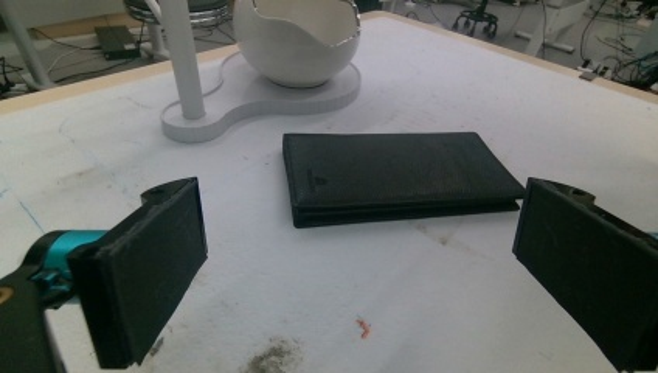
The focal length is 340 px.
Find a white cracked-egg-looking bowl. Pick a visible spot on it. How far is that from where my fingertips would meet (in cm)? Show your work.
Where the fingertips would meet: at (357, 208), depth ≈ 11.4 cm
White cracked-egg-looking bowl: at (300, 39), depth ≈ 31.2 cm
Forward = object depth - fingertip depth = 31.2 - 11.4 = 19.8 cm
Right of the fingertips ≈ -3.6 cm
Down from the fingertips ≈ -14.4 cm
Straight-line distance = sqrt(forward^2 + right^2 + down^2) = sqrt(19.8^2 + (-3.6)^2 + (-14.4)^2) = 24.7 cm
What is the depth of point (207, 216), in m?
0.24
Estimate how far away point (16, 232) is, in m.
0.21
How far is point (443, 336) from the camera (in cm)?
19.0
